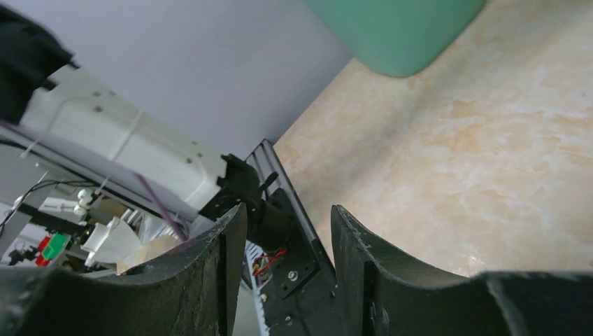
Looking through the camera, the surface at column 378, row 135 is about 17.5 inches away.
Comparing how far the surface at column 72, row 50 and the surface at column 63, row 54 are from the camera, the nearer is the surface at column 63, row 54.
The distance from the surface at column 72, row 50 to the surface at column 63, row 54 is 12.1 inches.
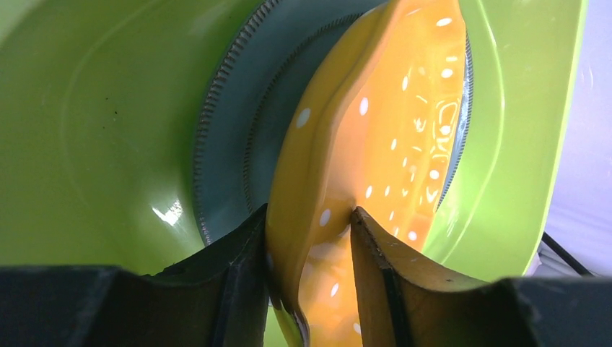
Looking through the camera, the surface at column 337, row 144 is about 4.6 inches away.
Comparing how far the surface at column 261, row 316 and the surface at column 236, row 98 are from the camera, the nearer is the surface at column 261, row 316.
The distance from the surface at column 118, row 61 to the surface at column 261, row 316 is 4.0 inches.
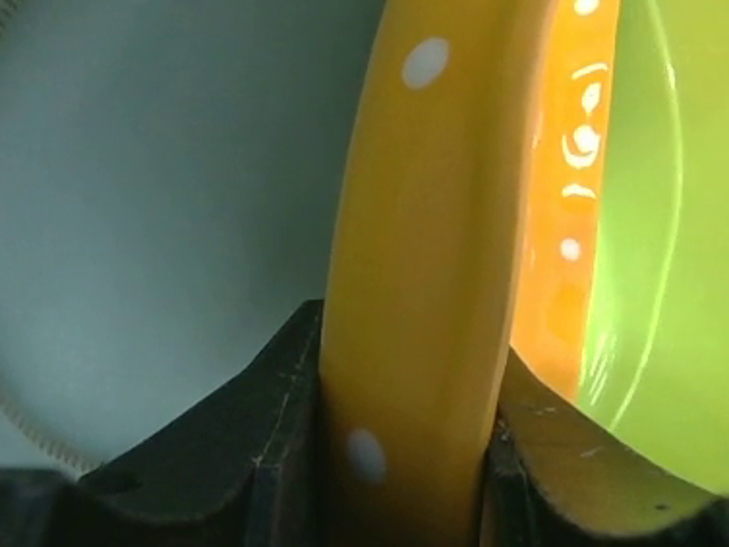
Looking through the camera, the surface at column 459, row 362 is about 3.8 inches away.
Comparing how far the surface at column 453, row 414 and the surface at column 217, row 335 are from the camera, the nearer is the surface at column 453, row 414.
The distance from the surface at column 68, row 460 to the surface at column 441, row 53 is 6.0 inches.
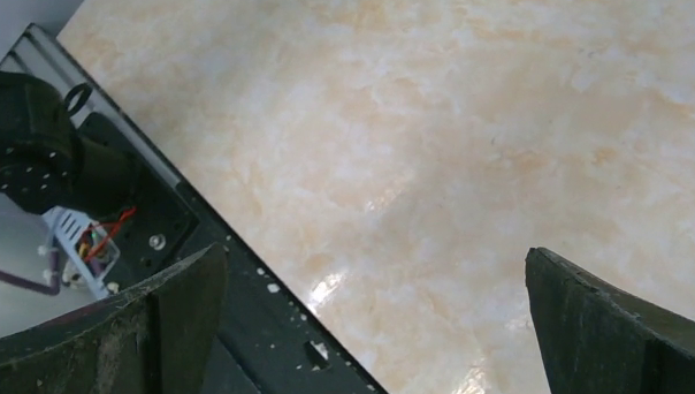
Looking through the camera, the surface at column 168, row 67 is about 20.2 inches away.
Comparing how far the surface at column 2, row 255 and the surface at column 590, row 259 are from the camera, the nearer is the surface at column 590, row 259.
The distance from the surface at column 168, row 67 to the surface at column 659, row 254 is 18.2 inches.
